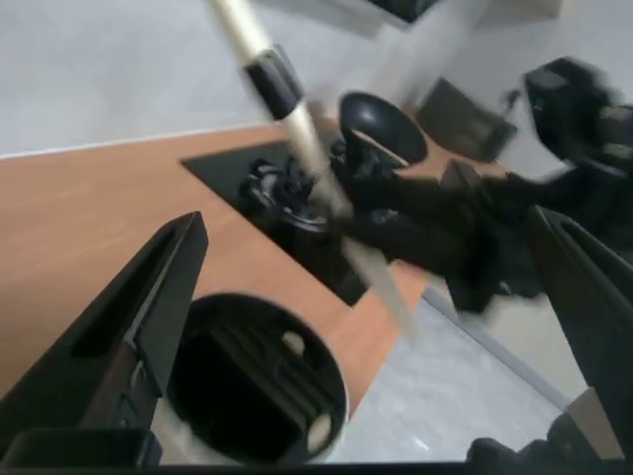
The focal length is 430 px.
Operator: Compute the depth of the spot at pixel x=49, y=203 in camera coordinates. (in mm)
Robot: 579 mm
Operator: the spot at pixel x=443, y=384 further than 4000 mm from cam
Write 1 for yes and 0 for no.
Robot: 0
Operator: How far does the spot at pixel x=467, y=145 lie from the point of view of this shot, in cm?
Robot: 187.0 cm
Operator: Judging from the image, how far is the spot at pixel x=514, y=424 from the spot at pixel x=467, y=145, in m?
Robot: 1.214 m
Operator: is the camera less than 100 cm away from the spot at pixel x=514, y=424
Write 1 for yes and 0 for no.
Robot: 0
